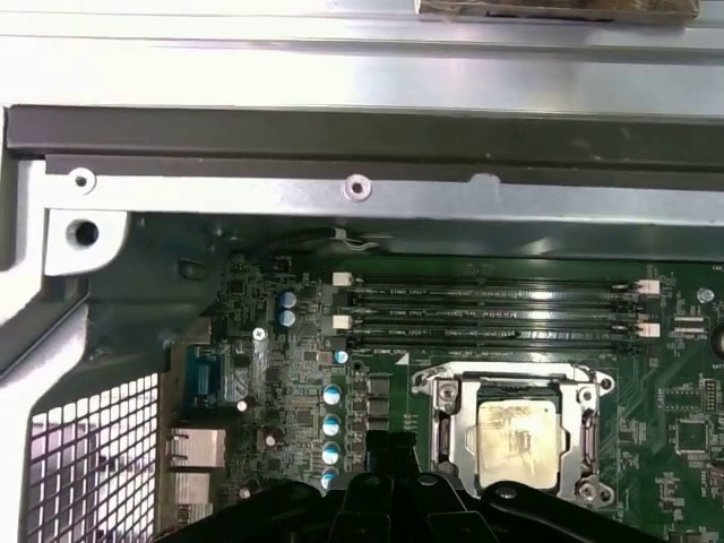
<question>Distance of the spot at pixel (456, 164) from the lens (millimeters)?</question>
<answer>~81 mm</answer>
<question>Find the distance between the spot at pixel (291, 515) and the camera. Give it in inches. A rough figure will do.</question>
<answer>~4 in</answer>
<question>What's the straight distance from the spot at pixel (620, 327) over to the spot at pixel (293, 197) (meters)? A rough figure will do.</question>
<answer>~0.20 m</answer>
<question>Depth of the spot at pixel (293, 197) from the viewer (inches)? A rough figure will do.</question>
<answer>~3 in</answer>
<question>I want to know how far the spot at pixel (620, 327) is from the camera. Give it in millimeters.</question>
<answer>~222 mm</answer>
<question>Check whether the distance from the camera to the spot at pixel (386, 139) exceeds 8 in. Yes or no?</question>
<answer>no</answer>
